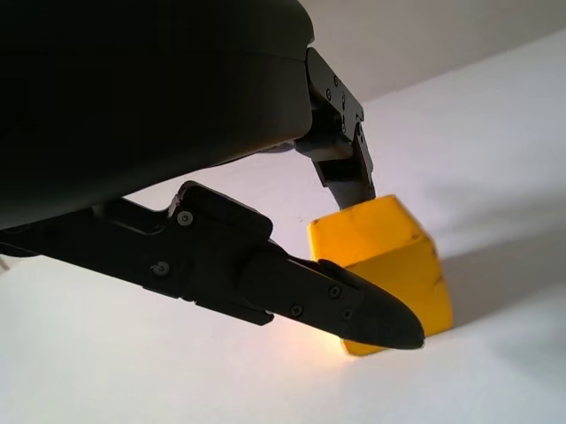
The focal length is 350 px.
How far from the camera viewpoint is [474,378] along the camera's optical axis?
0.13m

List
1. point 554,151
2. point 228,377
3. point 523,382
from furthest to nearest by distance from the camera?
point 554,151 → point 228,377 → point 523,382

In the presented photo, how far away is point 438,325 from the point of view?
5.64 inches

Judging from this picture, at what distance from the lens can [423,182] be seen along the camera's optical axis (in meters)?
0.24

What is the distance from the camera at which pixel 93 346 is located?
0.23 metres

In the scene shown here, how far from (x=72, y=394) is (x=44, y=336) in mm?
85

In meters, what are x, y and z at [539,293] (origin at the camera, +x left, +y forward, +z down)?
(-0.107, 0.144, 0.036)

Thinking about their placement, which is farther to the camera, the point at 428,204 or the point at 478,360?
the point at 428,204

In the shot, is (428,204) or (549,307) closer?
(549,307)

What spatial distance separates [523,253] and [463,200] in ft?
0.18

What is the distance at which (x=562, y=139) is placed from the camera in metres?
0.22

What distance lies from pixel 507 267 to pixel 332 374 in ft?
0.31

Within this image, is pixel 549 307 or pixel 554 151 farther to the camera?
pixel 554 151

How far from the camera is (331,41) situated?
0.49 metres

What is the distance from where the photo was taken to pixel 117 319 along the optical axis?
244 mm

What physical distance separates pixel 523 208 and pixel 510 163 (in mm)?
50

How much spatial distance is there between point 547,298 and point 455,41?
39.6 cm

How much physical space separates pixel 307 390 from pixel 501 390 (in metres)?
0.07

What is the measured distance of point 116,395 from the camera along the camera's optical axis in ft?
0.61

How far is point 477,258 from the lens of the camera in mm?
170

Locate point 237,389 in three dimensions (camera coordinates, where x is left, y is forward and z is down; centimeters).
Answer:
(2.1, 16.1, 8.5)

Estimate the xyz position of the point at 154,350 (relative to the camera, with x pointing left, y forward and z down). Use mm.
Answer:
(76, 204, 84)

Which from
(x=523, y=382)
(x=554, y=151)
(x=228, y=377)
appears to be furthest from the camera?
(x=554, y=151)
